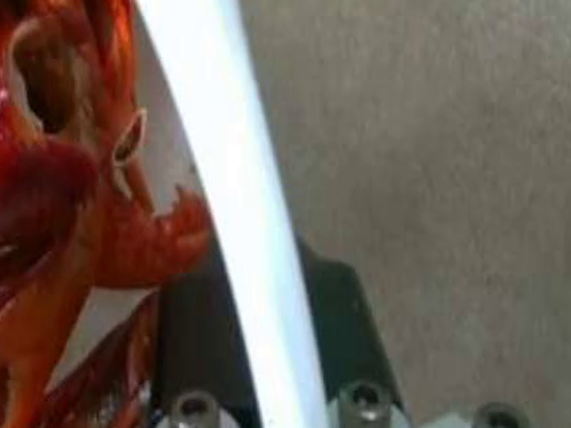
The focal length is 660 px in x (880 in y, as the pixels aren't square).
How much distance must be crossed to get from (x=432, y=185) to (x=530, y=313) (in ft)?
0.501

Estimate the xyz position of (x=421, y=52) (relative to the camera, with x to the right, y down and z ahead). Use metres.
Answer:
(0.145, -0.130, 0.731)

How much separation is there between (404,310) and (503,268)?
11.8 centimetres

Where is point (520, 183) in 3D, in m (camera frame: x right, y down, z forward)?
(0.249, -0.024, 0.739)

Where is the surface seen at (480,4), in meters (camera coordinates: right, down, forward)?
(0.198, -0.161, 0.702)

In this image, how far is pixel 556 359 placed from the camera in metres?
0.783

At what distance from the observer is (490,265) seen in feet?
2.533

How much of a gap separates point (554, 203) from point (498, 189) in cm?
5.6

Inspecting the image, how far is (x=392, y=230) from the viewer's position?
79.2 centimetres

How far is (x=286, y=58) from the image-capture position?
30.45 inches

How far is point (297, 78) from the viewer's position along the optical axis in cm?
77.6

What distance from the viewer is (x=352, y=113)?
2.524 feet

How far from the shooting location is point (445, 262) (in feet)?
2.579

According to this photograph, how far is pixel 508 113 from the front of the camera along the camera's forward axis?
2.371 ft

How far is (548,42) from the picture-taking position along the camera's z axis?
0.693m
